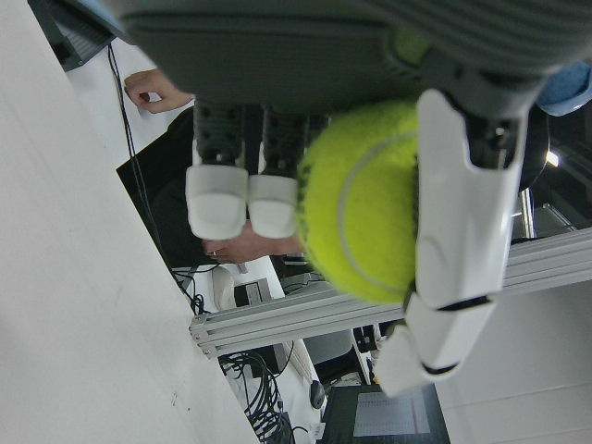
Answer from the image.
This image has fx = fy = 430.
How far into the scene is pixel <18, 396>, counting from the camera?
36.5 cm

Depth of pixel <101, 314> from the viewer?
49.0 cm

please estimate depth for pixel <43, 233>
43.9 cm

How far does pixel <149, 370> lie from the point of view of this shot?
54.7 cm

In this picture, how far from the camera is pixel <372, 119>?
10.3 cm

Estimate depth: pixel <301, 89>.
9.7 cm

Need depth of pixel <410, 243> from the camera.
10.6 cm

